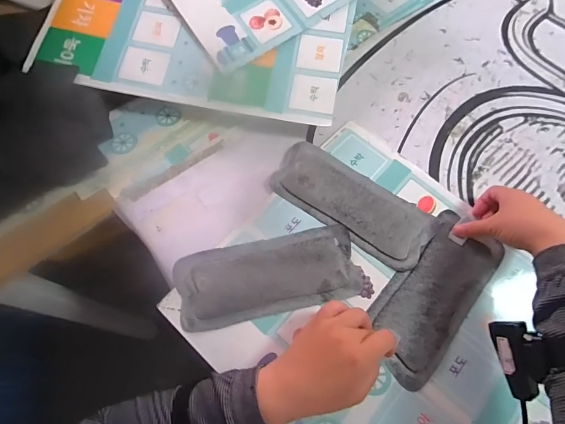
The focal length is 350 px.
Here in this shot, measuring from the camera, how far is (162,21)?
1.822 ft

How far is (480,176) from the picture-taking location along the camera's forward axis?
530mm

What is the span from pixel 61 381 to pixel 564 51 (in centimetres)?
150.5

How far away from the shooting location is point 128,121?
0.542m

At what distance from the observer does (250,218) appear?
0.478 metres

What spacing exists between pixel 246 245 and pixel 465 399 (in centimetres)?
31.7

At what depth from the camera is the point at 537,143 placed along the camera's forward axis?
0.558 m

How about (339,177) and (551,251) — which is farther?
(339,177)

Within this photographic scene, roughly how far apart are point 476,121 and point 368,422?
47.6 centimetres

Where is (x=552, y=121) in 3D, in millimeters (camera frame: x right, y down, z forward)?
(444, -149, 577)

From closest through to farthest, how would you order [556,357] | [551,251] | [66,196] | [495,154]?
[556,357], [551,251], [66,196], [495,154]

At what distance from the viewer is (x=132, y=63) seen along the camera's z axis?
1.744 feet

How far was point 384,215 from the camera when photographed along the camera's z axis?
0.488 metres

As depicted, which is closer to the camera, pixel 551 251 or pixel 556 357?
pixel 556 357

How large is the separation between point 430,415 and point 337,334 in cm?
15.7

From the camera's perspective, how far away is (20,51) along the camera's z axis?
1.686ft

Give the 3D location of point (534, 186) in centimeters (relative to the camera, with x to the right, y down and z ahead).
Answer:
(37.8, -3.8, 52.6)

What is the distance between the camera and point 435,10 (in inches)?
26.56

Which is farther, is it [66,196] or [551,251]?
[66,196]

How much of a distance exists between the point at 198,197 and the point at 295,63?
0.827 feet

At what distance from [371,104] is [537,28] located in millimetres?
396

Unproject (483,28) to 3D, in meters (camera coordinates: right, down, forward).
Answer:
(0.380, -0.347, 0.662)

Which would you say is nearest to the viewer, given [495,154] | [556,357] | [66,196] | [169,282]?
[556,357]
